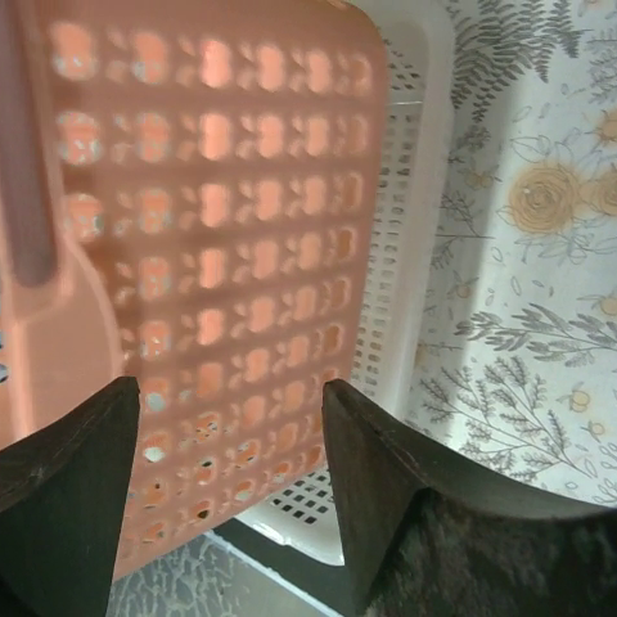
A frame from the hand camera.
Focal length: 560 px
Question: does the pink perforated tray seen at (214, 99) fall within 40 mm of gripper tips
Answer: no

